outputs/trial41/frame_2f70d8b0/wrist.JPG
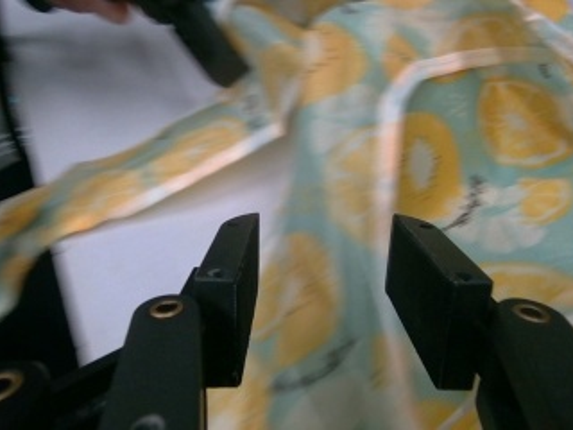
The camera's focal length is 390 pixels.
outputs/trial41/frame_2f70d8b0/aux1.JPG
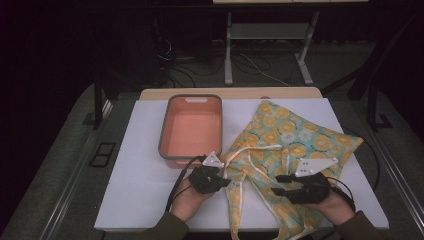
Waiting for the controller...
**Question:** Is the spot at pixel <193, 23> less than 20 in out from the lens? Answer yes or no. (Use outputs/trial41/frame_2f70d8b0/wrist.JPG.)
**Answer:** yes

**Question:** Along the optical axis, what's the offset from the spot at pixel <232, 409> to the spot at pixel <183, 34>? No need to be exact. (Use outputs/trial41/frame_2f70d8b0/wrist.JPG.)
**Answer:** approximately 2 in

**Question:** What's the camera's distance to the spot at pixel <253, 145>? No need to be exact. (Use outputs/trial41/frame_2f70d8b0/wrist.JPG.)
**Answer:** approximately 8 in

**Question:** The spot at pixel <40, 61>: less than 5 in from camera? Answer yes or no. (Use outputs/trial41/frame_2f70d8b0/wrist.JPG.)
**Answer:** no

